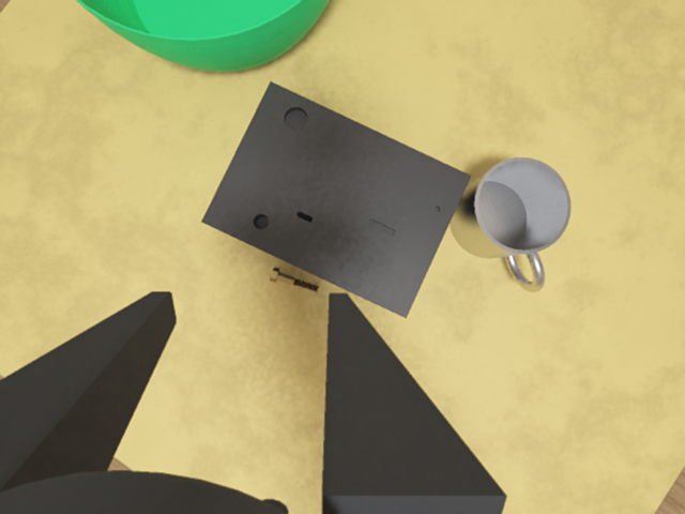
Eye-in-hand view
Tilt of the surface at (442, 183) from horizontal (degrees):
0°
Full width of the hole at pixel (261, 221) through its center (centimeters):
1.3 centimetres
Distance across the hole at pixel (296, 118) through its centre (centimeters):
2.1 centimetres
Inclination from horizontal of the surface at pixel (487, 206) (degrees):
0°
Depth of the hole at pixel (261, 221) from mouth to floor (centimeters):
1.8 centimetres
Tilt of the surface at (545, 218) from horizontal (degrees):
90°
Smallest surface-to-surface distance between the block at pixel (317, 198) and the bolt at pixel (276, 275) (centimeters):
0.7 centimetres
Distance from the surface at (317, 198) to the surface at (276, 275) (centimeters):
9.3 centimetres
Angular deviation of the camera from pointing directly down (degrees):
3°
